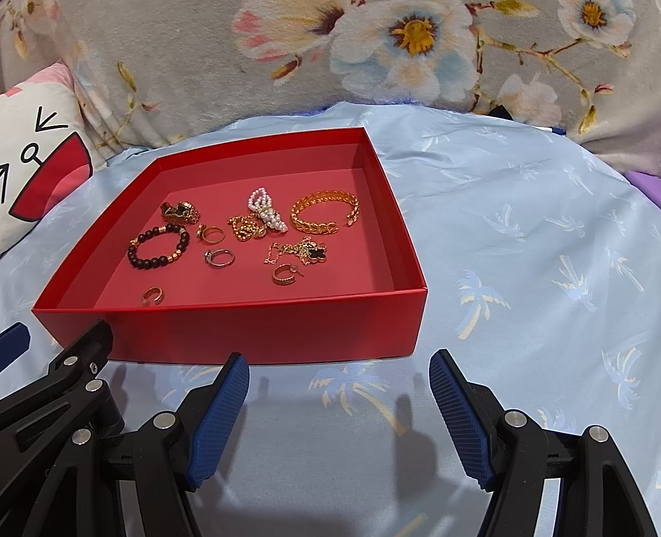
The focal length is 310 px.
What distance is the shallow red tray seen at x=262, y=331 from the camera at?

Roughly 14.0 cm.

Determine the distance from the spot at x=132, y=321 to the shallow red tray seen at x=262, y=331.

Roughly 7.0 cm.

What's the distance from my viewpoint to the spot at x=181, y=314?

Roughly 13.2 cm.

What's the depth of the spot at x=271, y=340 in this frame?

Roughly 14.5 cm.

The spot at x=546, y=197 is how far from the camera?

Roughly 27.1 cm.

Of the spot at x=168, y=153 and the spot at x=132, y=321, is the latter farther from the camera?

No.

Tell which is farther away: the spot at x=425, y=500 or the spot at x=120, y=97.

The spot at x=120, y=97.

Calculate the distance from the spot at x=425, y=500 to the spot at x=120, y=97.

Roughly 68.0 cm.

